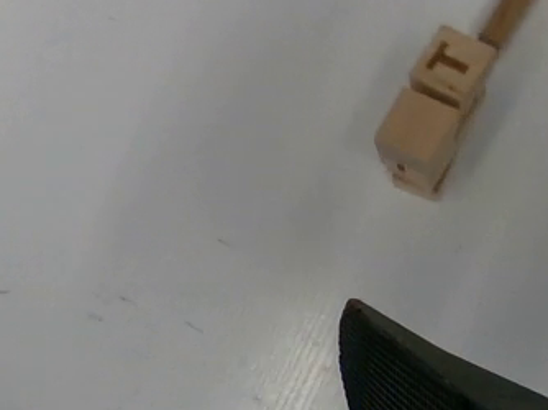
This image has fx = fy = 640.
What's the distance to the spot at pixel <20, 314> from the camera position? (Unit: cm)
48.9 centimetres.

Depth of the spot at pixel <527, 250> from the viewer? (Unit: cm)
42.1 centimetres.

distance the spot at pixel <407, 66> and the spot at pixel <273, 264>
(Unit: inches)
6.4 inches.

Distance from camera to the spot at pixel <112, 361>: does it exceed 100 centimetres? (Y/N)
N.

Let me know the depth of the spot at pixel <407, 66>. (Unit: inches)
18.0 inches.

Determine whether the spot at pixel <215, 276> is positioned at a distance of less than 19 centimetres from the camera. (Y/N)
N.

